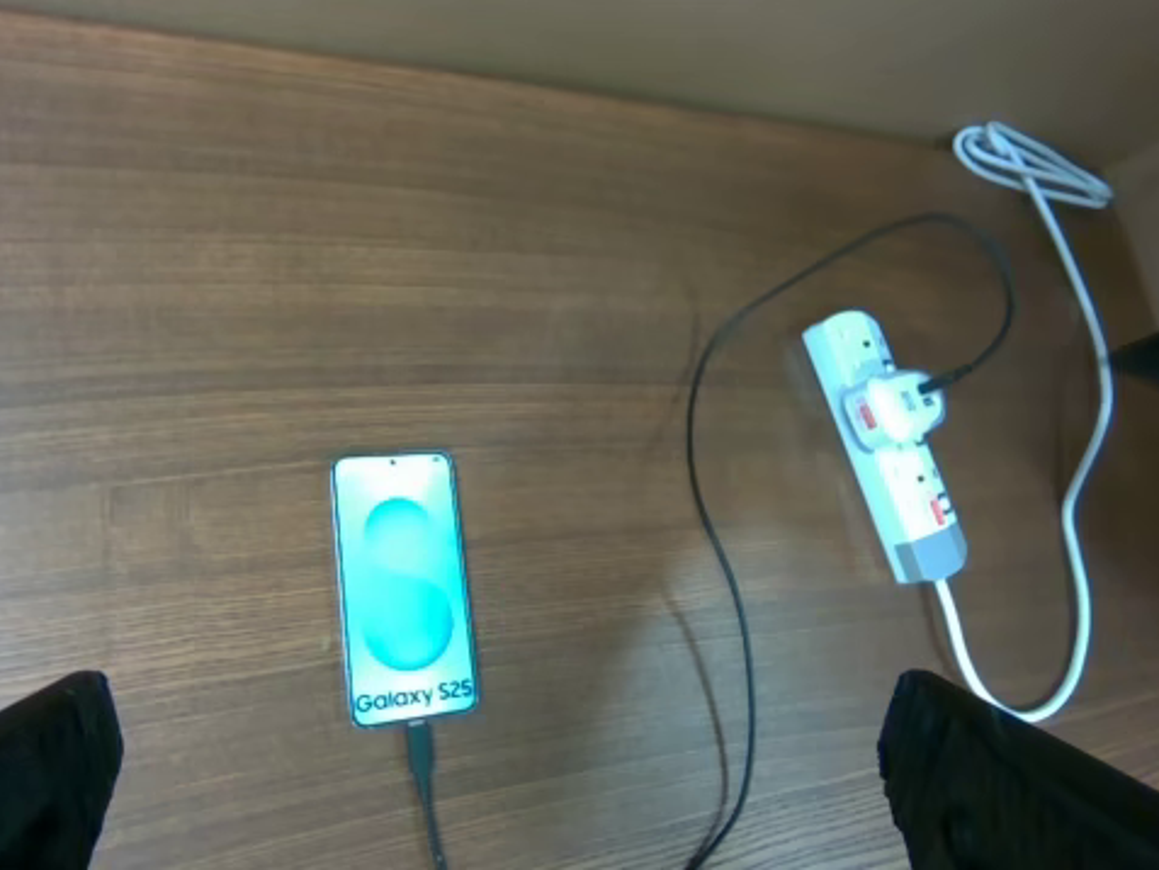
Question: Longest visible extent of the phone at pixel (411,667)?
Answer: 0.144 m.

